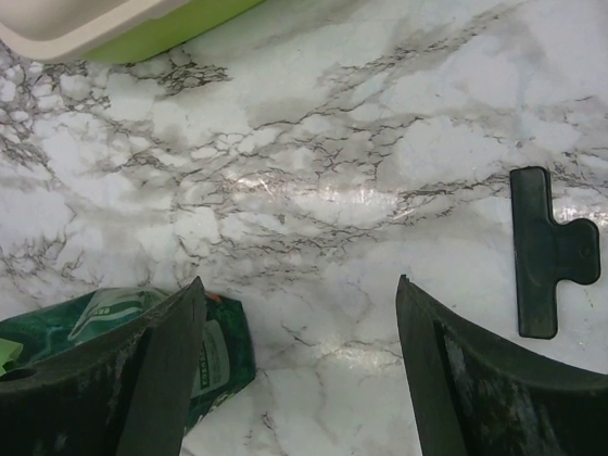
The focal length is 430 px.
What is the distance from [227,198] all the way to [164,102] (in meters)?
0.102

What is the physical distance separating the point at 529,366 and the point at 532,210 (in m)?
0.200

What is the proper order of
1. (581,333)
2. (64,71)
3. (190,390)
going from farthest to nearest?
(64,71) → (581,333) → (190,390)

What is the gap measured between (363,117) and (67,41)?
20.2cm

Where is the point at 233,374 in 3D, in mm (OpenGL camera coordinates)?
(-47, -99, -288)

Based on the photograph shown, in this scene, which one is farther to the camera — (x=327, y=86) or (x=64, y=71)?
(x=64, y=71)

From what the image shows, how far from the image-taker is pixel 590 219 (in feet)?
0.784

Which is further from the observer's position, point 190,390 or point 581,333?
point 581,333

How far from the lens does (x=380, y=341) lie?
285mm

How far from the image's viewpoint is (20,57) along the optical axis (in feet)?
1.399

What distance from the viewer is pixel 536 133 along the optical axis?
25.1 cm

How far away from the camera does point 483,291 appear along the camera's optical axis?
10.27 inches

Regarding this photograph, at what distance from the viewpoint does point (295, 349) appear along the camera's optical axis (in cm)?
30.9

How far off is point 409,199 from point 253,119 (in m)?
0.133

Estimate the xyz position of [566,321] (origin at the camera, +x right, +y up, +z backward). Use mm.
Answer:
(154, -55, -243)

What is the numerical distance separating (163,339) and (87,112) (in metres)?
0.352

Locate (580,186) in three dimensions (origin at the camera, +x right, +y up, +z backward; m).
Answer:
(0.161, 0.024, -0.242)

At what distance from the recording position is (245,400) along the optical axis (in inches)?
12.74

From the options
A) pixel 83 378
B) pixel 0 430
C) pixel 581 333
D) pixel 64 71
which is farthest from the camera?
pixel 64 71

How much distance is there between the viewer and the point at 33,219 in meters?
0.416

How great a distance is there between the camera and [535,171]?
24.6 cm

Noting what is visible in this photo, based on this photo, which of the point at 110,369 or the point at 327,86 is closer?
the point at 110,369

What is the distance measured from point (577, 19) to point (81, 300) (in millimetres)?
362
